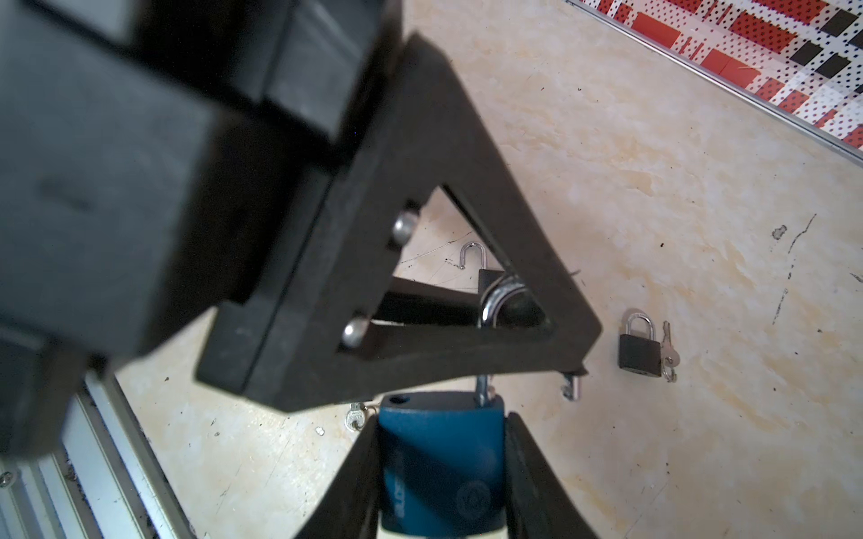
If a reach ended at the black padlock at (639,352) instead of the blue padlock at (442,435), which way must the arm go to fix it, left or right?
Left.
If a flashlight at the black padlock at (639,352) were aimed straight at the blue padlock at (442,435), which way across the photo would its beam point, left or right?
Left.
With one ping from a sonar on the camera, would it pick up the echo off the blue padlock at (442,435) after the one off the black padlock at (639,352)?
No.
